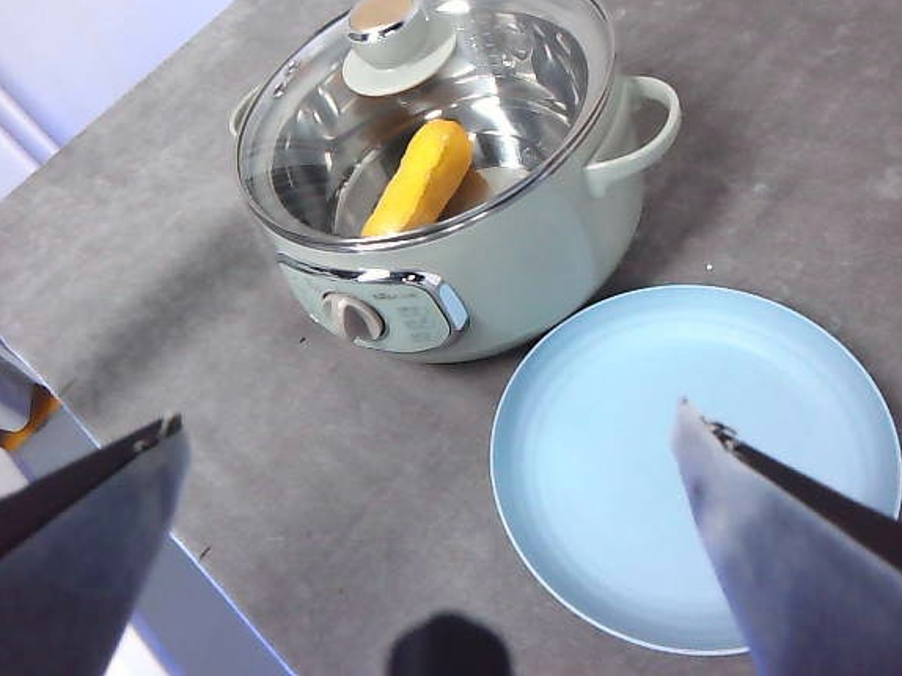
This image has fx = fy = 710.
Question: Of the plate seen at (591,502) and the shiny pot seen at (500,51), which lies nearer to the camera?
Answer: plate

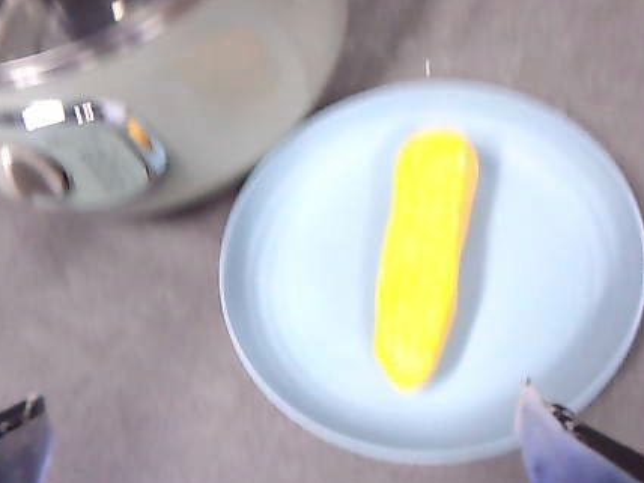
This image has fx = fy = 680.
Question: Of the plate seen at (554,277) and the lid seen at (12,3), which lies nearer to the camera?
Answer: plate

